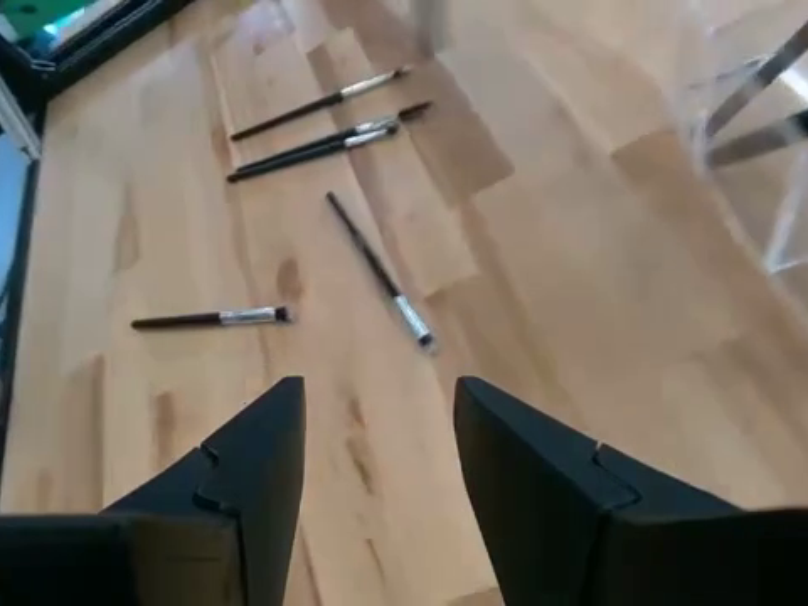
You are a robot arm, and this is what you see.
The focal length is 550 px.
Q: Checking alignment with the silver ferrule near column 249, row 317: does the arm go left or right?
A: left
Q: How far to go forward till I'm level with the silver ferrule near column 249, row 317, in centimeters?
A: 22.7
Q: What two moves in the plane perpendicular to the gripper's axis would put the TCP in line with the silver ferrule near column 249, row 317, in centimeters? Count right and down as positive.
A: -6.7, 7.4
